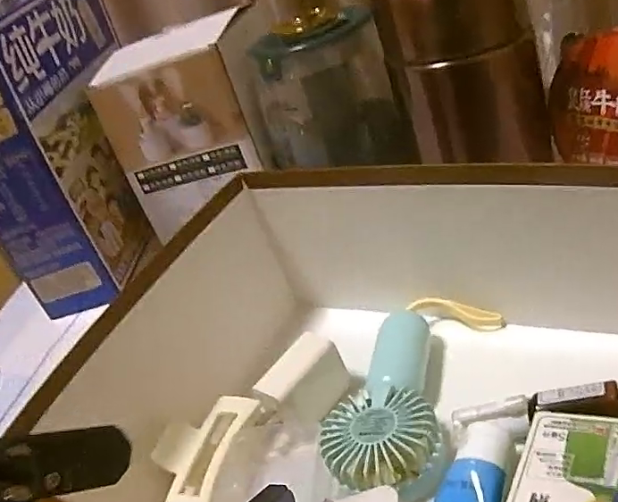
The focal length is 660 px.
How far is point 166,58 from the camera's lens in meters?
0.53

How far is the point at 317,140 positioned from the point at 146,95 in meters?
0.15

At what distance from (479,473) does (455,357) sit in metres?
0.11

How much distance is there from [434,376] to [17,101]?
390 mm

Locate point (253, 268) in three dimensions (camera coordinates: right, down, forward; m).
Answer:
(-0.038, 0.011, 0.454)

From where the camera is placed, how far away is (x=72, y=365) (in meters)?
0.34

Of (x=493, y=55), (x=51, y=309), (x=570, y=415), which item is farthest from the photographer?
(x=51, y=309)

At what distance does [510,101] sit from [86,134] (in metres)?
0.38

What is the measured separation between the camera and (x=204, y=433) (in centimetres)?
38.2

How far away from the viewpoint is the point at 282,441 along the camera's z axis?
0.39m

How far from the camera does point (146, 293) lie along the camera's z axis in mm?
379

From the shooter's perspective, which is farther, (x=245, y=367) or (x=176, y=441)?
(x=245, y=367)

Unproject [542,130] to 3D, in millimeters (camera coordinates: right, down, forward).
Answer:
(169, -92, 469)

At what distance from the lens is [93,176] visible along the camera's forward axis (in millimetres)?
595

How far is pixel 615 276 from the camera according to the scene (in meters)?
0.33

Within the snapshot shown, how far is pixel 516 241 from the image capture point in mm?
354

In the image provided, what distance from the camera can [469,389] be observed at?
37.1 cm

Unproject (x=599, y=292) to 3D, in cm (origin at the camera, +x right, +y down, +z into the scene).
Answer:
(16.0, 2.1, 34.5)

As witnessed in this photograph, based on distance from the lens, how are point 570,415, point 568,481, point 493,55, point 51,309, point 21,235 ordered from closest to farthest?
1. point 568,481
2. point 570,415
3. point 493,55
4. point 21,235
5. point 51,309

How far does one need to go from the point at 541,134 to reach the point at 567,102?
3.4 centimetres

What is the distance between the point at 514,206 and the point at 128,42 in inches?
61.15

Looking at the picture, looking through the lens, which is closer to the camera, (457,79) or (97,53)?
(457,79)

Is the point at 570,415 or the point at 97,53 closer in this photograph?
the point at 570,415
